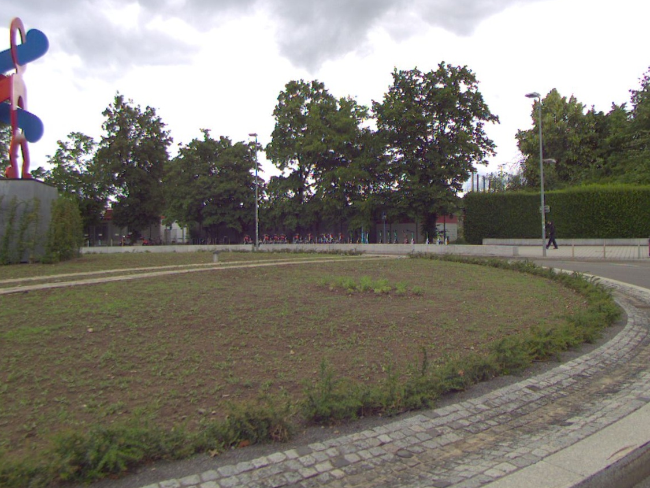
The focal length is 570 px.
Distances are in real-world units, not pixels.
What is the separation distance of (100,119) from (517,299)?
61030mm

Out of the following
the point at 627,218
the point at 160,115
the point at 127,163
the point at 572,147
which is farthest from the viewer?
the point at 160,115

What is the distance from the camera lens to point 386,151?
45911 mm

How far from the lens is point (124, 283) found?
33.9ft

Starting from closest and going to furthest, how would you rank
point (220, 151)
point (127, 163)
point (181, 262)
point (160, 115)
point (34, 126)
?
point (181, 262), point (34, 126), point (220, 151), point (127, 163), point (160, 115)

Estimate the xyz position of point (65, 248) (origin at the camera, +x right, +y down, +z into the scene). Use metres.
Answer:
(-8.09, 0.13, 17.51)

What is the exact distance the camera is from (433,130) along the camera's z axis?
47.1 metres

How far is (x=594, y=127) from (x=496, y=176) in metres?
9.77

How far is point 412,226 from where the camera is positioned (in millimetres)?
53796

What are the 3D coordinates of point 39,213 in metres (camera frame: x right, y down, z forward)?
(-8.15, -0.85, 16.03)

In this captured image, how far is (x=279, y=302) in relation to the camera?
8.80 metres

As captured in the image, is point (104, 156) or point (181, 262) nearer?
point (181, 262)

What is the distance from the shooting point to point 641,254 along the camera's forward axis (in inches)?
1082

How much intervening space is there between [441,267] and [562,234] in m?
28.5

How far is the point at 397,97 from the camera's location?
50.0 meters

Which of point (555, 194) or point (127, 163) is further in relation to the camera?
point (127, 163)

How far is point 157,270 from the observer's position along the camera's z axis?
12482 mm

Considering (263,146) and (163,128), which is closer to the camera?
(263,146)

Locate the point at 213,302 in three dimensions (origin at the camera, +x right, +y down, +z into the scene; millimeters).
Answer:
(-1679, 838, 8579)

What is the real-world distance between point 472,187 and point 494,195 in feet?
6.13

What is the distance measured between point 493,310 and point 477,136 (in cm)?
4059

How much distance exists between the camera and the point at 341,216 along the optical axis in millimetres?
50905

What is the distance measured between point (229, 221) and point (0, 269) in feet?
137
